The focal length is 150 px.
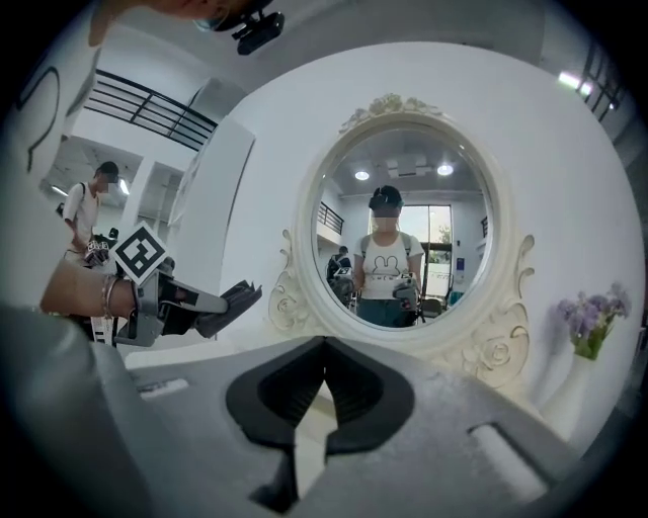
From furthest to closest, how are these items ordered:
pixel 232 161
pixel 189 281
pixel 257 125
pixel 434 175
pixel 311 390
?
pixel 257 125, pixel 232 161, pixel 189 281, pixel 434 175, pixel 311 390

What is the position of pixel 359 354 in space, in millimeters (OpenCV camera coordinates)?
(19, 53, 76)

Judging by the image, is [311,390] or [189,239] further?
[189,239]

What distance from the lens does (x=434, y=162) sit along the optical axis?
1.027 feet

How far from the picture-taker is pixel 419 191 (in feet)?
1.12

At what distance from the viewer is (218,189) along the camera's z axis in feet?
2.35

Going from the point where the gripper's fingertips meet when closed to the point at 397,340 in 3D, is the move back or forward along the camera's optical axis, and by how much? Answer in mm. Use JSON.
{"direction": "forward", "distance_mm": 158}

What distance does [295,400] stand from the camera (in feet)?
0.22

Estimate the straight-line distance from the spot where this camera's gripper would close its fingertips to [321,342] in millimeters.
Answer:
13

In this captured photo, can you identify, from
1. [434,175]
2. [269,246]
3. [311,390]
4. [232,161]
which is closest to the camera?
[311,390]

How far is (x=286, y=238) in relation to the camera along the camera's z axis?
0.46 m

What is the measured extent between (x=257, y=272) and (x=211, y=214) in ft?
1.58

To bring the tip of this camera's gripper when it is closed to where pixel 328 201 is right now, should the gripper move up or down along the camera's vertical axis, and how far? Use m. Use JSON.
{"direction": "up", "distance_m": 0.236}

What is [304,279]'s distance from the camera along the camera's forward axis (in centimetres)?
39.3

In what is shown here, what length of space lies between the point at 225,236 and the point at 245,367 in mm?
925

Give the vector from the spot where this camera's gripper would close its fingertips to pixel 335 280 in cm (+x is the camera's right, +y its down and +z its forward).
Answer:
(3.4, 0.4, 30.2)

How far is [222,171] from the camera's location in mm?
714

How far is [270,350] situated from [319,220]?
1.381 feet

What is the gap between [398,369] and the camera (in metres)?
0.06

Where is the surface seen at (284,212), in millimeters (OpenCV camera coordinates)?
(-153, -171, 534)

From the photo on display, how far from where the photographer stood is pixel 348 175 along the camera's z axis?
447mm

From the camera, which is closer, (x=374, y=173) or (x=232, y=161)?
(x=374, y=173)

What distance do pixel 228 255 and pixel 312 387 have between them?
0.84 meters

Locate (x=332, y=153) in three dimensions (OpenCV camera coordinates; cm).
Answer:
(2.2, -33.4, 42.1)

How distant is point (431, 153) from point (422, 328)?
441 mm

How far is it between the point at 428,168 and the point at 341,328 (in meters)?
0.46

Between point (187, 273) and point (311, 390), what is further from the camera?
point (187, 273)
